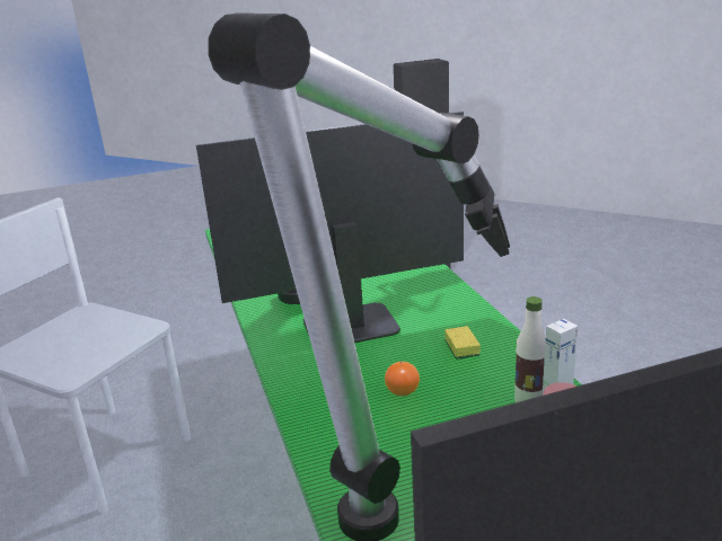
How far off is the sponge seen at 461,343 from the box seen at 560,353 (feet)? Digits only. -> 1.1
Depth to the monitor seen at 363,211, please. (Unit: feet) Digits only. -> 5.4
The sponge seen at 461,343 is how far from the camera (feet)? Digits only. -> 5.2
What's the depth to the bottle seen at 530,353 (feet)? Digits only. -> 4.4
Let me know how far beyond point 473,171 point 421,417 sits along the viewing direction. (Unit: feet) Digits only. -> 0.8
how far away is the box seen at 560,353 from the camera in this shot
(Unit: feet) Digits only. -> 4.3
i need the depth for point 324,424
(Unit: feet) Digits only. -> 4.6
